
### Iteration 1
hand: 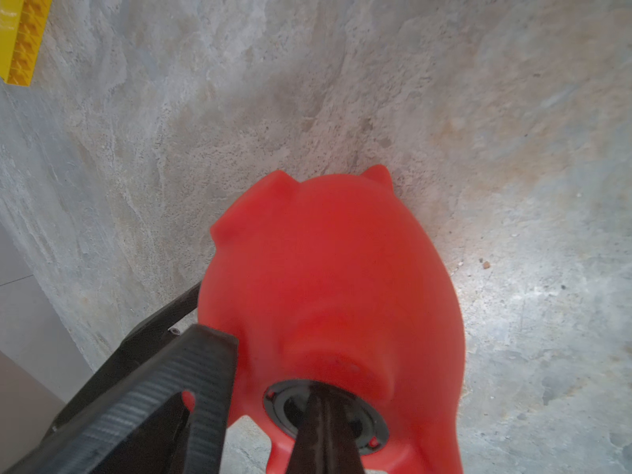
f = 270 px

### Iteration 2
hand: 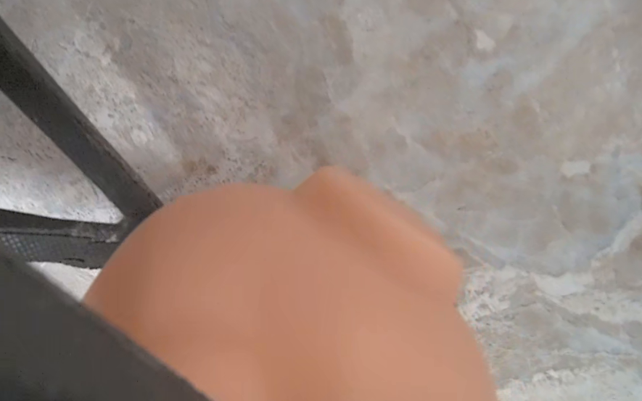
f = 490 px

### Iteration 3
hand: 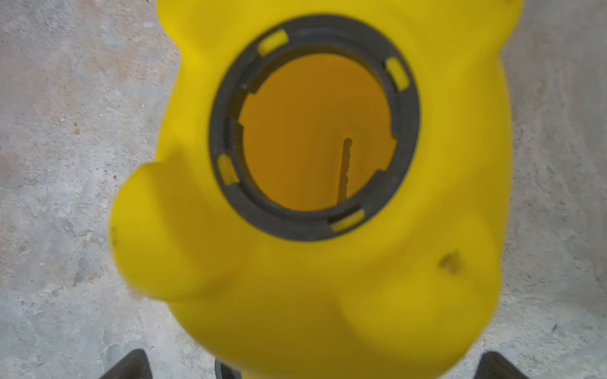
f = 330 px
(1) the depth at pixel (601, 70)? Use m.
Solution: 0.132 m.
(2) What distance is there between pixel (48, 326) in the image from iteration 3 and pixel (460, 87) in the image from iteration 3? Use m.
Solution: 0.269 m.
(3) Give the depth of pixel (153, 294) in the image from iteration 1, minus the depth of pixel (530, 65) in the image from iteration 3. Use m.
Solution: 0.131 m.
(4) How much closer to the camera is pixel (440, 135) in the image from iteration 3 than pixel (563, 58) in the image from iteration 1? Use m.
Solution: 0.049 m.
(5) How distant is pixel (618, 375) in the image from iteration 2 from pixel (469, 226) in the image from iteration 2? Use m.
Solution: 0.084 m.
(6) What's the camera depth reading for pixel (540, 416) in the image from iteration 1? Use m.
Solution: 0.153 m.
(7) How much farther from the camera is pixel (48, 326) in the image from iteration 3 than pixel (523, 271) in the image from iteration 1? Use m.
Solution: 0.083 m.
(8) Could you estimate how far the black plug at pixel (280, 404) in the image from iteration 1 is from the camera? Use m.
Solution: 0.089 m.
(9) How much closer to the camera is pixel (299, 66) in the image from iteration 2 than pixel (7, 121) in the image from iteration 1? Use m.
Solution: 0.095 m.
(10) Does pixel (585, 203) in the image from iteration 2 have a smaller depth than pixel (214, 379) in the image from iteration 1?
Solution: Nope.
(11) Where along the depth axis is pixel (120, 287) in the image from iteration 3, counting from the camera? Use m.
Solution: 0.202 m.
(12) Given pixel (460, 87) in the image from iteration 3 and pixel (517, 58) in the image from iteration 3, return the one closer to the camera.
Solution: Pixel (460, 87) in the image from iteration 3.
